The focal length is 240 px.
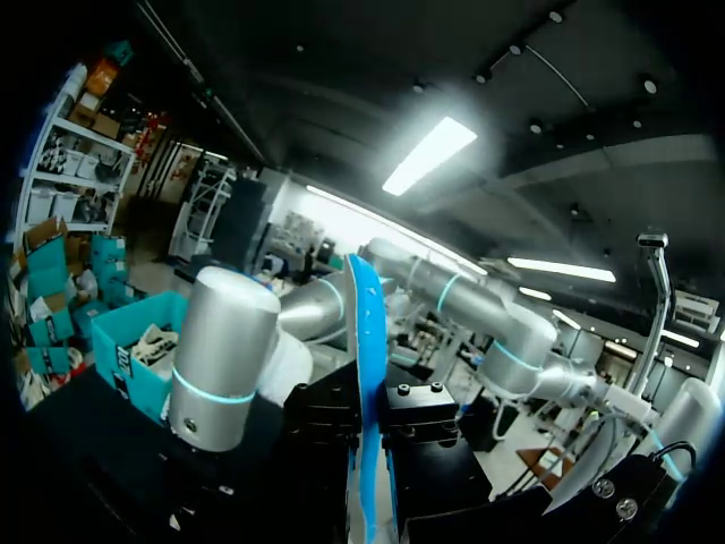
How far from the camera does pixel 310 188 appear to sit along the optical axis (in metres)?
4.585

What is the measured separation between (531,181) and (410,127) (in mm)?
1592

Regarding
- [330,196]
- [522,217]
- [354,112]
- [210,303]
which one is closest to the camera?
[210,303]

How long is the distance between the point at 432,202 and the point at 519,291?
3267 millimetres

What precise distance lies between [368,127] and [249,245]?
236.4cm

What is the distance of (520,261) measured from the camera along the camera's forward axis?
4.133 metres

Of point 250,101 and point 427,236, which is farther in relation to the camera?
point 427,236

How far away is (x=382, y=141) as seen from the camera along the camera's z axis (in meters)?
3.069

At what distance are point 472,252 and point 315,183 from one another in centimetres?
367.0

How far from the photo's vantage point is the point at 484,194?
310.9 cm

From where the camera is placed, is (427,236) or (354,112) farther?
(427,236)

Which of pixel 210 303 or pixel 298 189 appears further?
pixel 298 189

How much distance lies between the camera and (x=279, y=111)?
3.077m

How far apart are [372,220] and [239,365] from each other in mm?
4909

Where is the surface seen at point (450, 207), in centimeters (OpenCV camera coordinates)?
(149.8, -129.2, 410.5)

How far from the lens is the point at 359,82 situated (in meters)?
2.068

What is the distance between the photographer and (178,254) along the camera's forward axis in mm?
3093

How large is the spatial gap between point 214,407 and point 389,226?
193.51 inches

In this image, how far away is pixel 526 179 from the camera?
6.605 feet

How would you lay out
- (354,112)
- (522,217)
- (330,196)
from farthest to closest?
(330,196)
(522,217)
(354,112)

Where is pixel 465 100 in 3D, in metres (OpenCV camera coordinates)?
(0.941, -1.741, 1.725)

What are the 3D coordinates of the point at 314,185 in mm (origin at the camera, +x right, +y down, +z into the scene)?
(-1120, -1906, 4575)

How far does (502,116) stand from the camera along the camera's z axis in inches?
65.28
